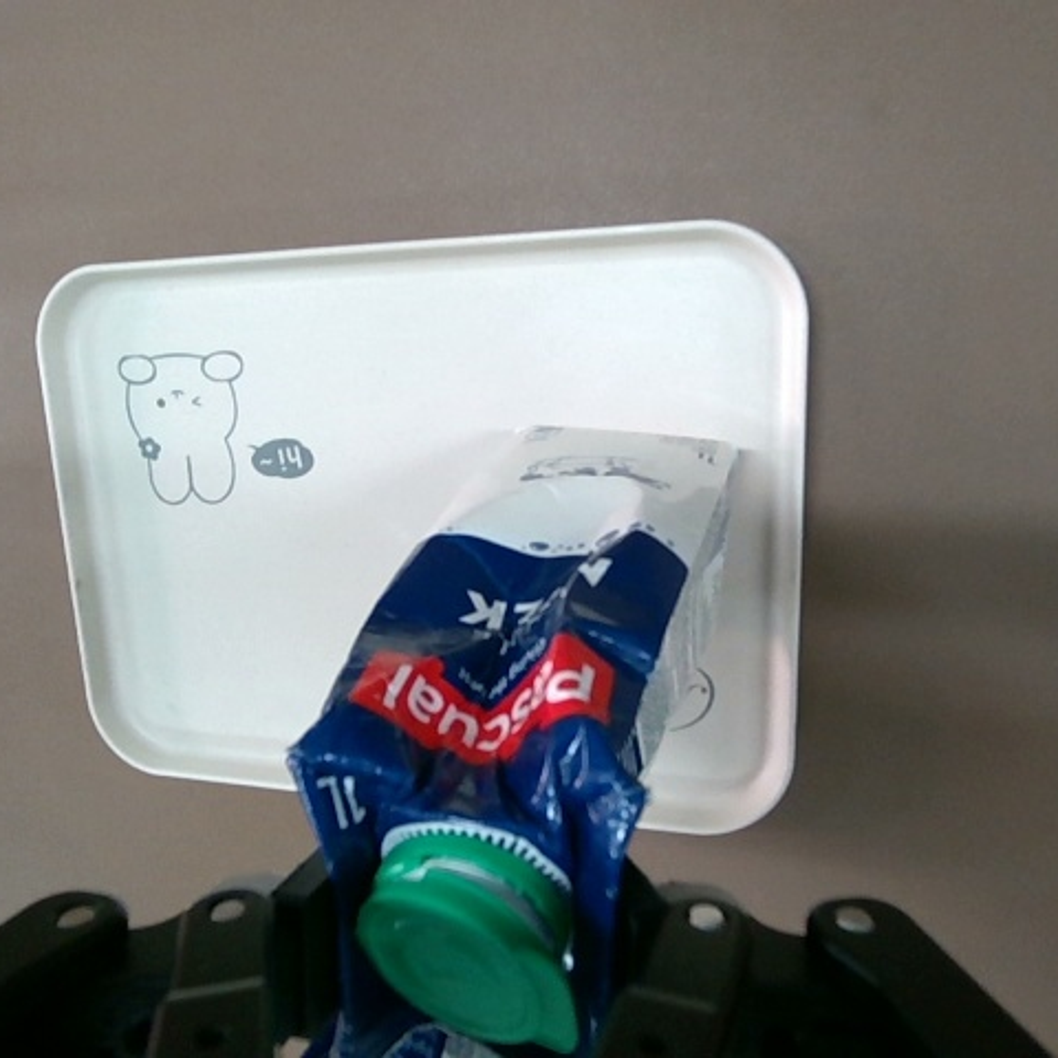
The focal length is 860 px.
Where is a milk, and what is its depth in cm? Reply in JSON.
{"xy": [536, 662], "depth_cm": 14.8}
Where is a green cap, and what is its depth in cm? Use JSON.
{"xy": [470, 953], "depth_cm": 12.1}
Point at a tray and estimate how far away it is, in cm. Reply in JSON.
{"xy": [424, 362], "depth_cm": 32.1}
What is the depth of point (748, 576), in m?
0.30
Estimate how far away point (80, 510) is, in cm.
37.2
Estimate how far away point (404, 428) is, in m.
0.33
